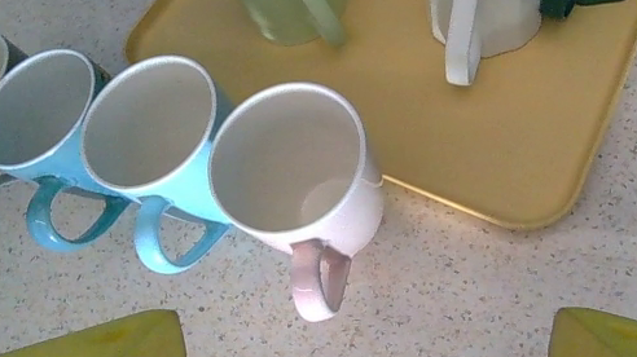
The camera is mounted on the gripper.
If each half of the frame held a separate inventory, which half's inventory, left or right, would contain the tray seen at (501, 148)?

right

Imagine wiping the image blank with a sideways stroke beginning at the right border. Does the tray seen at (501, 148) vanish ahead of the centre point?

yes

